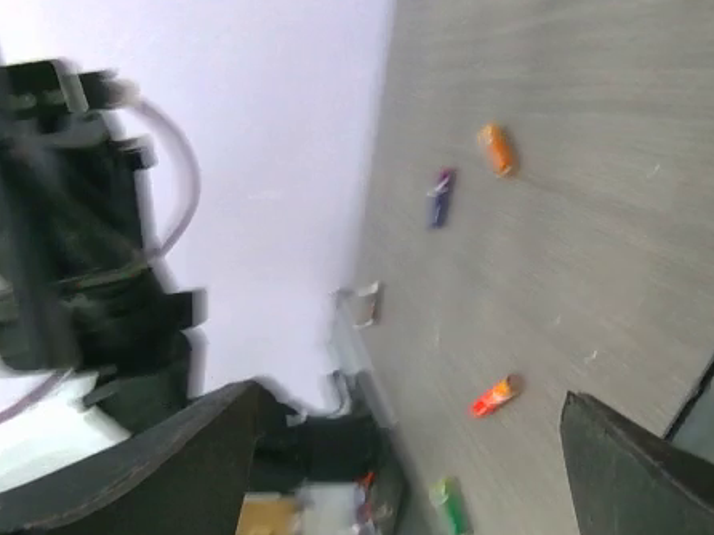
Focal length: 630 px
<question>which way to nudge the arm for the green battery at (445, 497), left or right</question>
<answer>Right.</answer>
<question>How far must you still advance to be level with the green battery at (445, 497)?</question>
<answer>3.5 inches.</answer>
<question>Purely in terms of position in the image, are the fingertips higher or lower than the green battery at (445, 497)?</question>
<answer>Higher.</answer>
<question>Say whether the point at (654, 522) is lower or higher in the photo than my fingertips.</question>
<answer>Lower.</answer>
